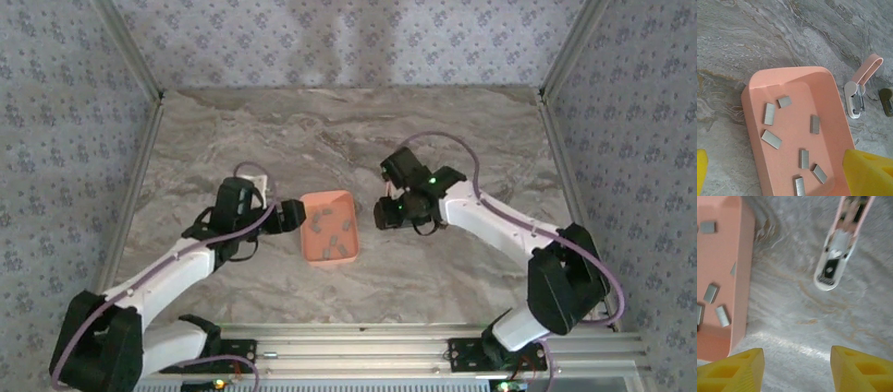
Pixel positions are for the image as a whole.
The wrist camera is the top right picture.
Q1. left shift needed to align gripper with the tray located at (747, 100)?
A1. Yes

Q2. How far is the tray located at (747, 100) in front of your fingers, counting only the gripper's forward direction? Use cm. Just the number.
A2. 8

